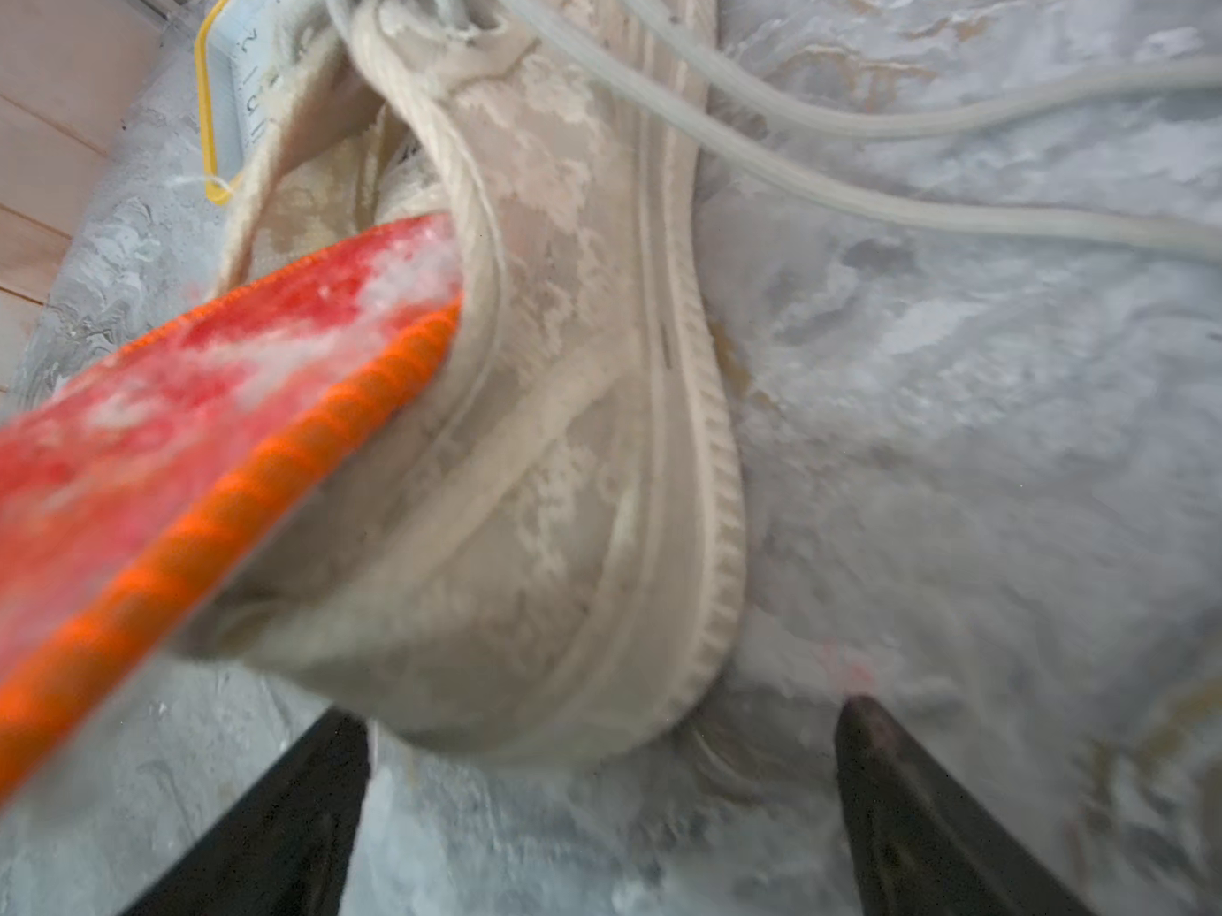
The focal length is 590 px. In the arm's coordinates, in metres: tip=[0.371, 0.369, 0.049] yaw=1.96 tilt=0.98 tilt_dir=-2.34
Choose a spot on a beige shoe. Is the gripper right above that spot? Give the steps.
Beige shoe: pixel (500, 590)
Going straight down, the gripper lands at: (689, 721)
Error right in the image ≈ 0.002 m
Error up in the image ≈ 0.019 m
Image right, in the arm's axes = (cos(yaw), sin(yaw)) = (cos(1.96), sin(1.96)) = (-0.379, 0.925)
Image up, in the arm's axes = (-sin(yaw), cos(yaw)) = (-0.925, -0.379)
Move = error right · image right + error up · image up = 0.002 · (-0.379, 0.925) + 0.019 · (-0.925, -0.379) = (-0.018, -0.005) m
Target = tip + move = (0.371, 0.369) + (-0.018, -0.005) = (0.353, 0.364) m
Length of the move = √((-0.018)² + (-0.005)²) = 0.019 m
Lined up (within 0.02 m)? 0.019 < 0.02, so yes
